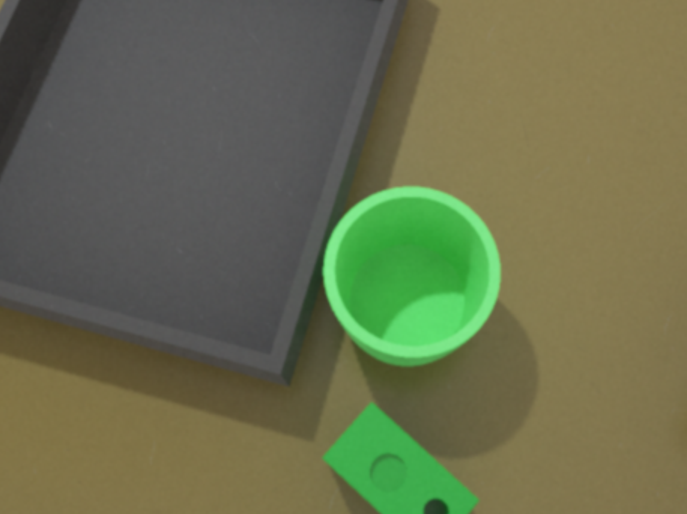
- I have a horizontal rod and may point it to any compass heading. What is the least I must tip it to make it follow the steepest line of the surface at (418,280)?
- 0°
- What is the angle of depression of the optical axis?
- 74°
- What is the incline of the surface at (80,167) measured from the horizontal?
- 0°
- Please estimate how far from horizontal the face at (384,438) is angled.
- 0°
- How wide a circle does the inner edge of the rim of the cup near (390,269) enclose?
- 74 millimetres
